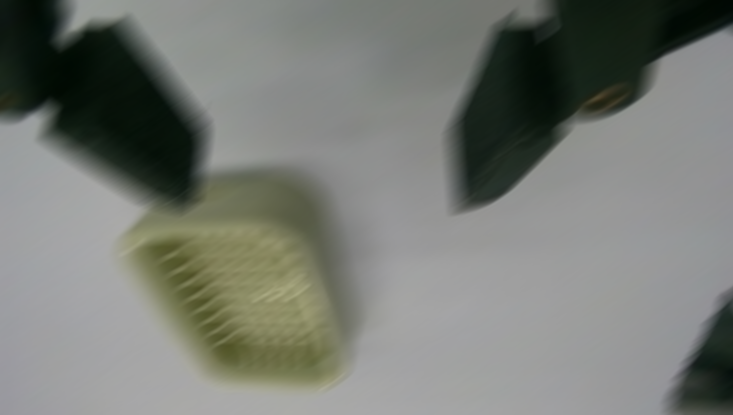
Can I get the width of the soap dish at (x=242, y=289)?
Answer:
Approximately 0.091 m
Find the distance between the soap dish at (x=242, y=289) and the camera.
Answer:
Approximately 0.192 m
